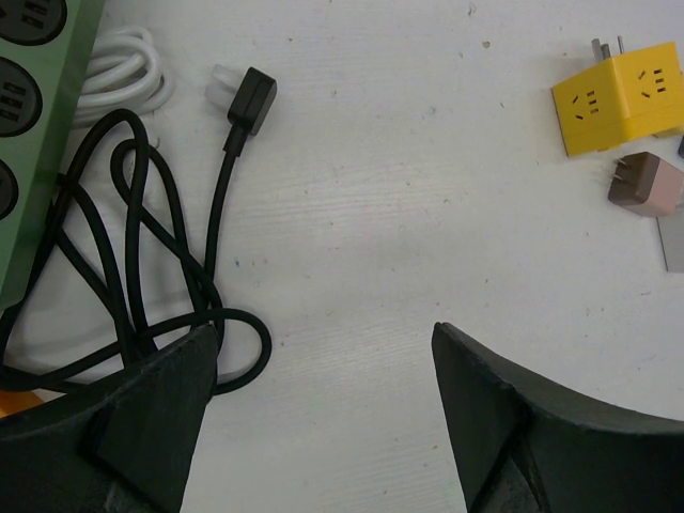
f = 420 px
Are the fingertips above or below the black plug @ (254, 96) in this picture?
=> Below.
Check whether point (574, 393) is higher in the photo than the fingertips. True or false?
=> False.
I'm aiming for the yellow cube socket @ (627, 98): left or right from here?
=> Right.
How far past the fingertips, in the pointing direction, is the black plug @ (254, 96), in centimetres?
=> 15.5 centimetres.
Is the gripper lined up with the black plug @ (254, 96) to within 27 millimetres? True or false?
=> False.
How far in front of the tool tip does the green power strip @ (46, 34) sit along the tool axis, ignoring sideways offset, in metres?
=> 0.131 metres.
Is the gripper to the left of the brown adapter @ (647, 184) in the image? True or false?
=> True.
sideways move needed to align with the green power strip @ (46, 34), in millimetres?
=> 135 millimetres left.
